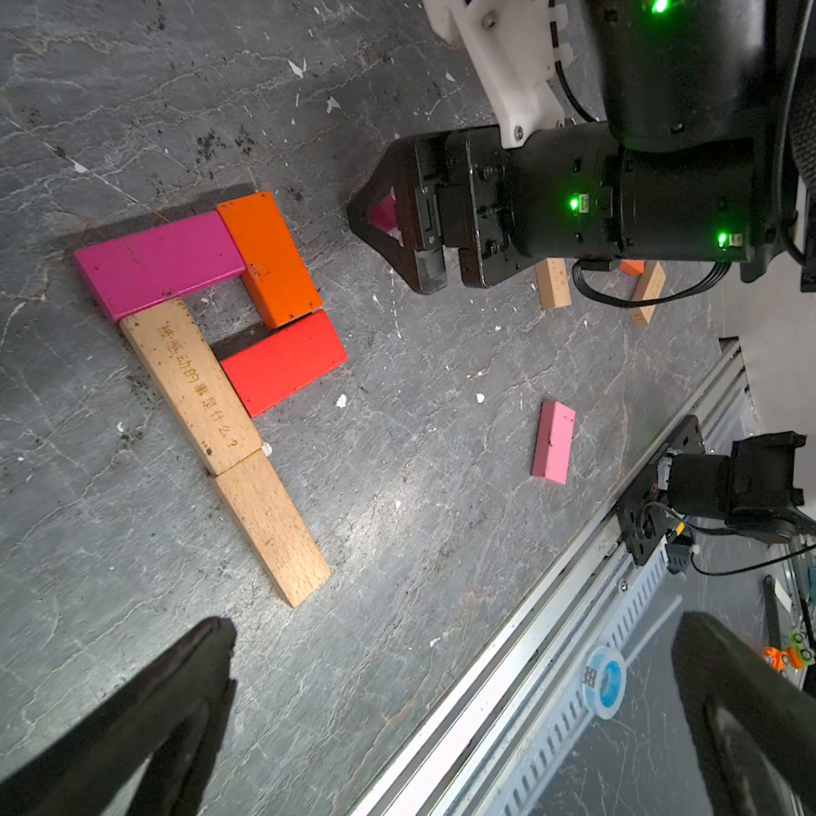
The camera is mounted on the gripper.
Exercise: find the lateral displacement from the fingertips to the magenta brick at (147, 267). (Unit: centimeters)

About 13.4 cm left.

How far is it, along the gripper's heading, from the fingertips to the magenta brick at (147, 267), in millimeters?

It's 137 mm.

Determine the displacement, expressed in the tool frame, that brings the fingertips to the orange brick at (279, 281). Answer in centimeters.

Shift 9.1 cm left, 2.9 cm up and 17.1 cm forward.

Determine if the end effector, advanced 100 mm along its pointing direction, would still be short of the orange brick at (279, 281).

yes

